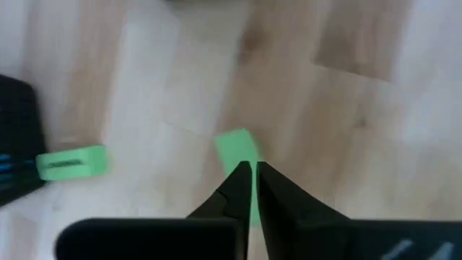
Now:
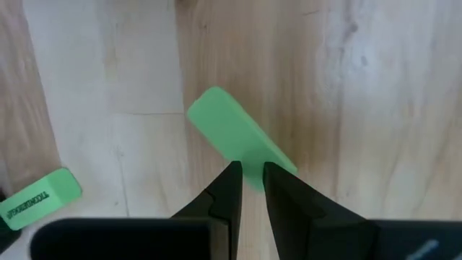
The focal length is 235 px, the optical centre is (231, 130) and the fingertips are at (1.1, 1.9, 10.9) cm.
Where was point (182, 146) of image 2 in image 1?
[201, 163]
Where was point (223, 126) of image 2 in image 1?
[238, 159]
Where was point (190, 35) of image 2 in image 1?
[237, 83]
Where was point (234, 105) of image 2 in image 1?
[252, 146]
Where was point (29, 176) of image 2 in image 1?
[72, 142]
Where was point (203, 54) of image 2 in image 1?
[242, 99]
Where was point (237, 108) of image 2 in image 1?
[253, 149]
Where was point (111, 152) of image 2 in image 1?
[145, 148]
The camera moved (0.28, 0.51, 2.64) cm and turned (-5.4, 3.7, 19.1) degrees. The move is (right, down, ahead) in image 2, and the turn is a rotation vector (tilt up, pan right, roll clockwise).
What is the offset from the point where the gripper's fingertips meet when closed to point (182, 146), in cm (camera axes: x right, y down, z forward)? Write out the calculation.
Same point in image 1: (201, 163)
Lens distortion: small
With the camera's turn undone = (201, 163) rotated by (5.4, -3.7, -19.1) degrees = (195, 152)
Disparity in x = 195 - 182 = 13 px
Pixels from centre = 195 - 231 = -36 px
Depth = (focal length * move right - pixels from centre * move ahead) / disparity = (235 * 0.28 - (-36) * 2.64) / 13 = (65.8 - (-95.04)) / 13 = 160.84 / 13 = 12.4 cm
Right of the camera = (x - centre x) * depth / focal length = (182 - 231) * 12.4 / 235 = -2.6 cm
Down from the camera = (y - centre y) * depth / focal length = (146 - 130) * 12.4 / 235 = 0.8 cm
From the fingertips = (right, down, depth) - fingertips = (-2.6, 0.8, 12.4) - (1.1, 1.9, 10.9) = (-3.7, -1.1, 1.5) cm
If I closed now, would that point be between the fingertips? no
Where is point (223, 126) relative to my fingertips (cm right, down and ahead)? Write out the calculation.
Same point in image 1: (238, 159)
Lens distortion: small
With the camera's turn undone = (238, 159) rotated by (5.4, -3.7, -19.1) degrees = (228, 136)
Disparity in y = 136 - 126 = 10 px
Pixels from centre = 136 - 130 = 6 px
Depth = (focal length * move down - pixels from centre * move ahead) / disparity = (235 * 0.51 - 6 * 2.64) / 10 = (119.85 - 15.84) / 10 = 104.01 / 10 = 10.4 cm
Right of the camera = (x - centre x) * depth / focal length = (223 - 231) * 10.4 / 235 = -0.4 cm
Down from the camera = (y - centre y) * depth / focal length = (126 - 130) * 10.4 / 235 = -0.2 cm
From the fingertips = (right, down, depth) - fingertips = (-0.4, -0.2, 10.4) - (1.1, 1.9, 10.9) = (-1.5, -2.1, -0.5) cm
If I closed now, would that point be between the fingertips? no
